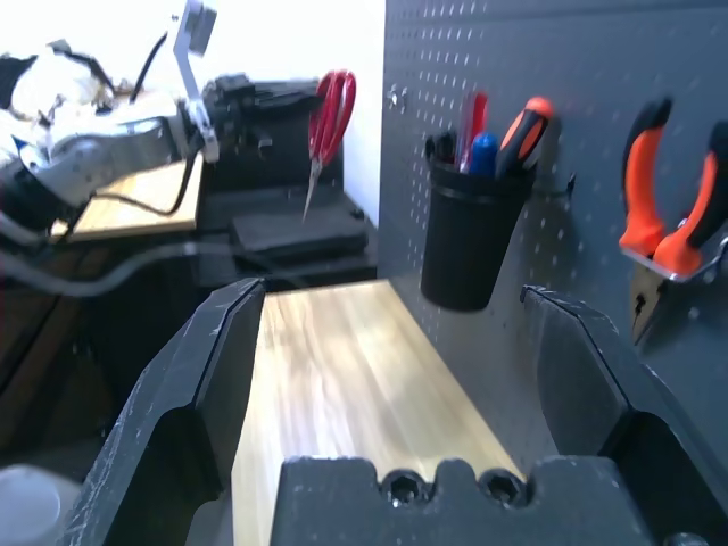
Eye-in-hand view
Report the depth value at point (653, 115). 221 mm.
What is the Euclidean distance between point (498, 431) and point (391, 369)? 163 mm.
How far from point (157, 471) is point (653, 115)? 258 mm.
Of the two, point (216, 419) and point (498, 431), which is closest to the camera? Point (216, 419).
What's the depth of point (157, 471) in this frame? 74 mm.
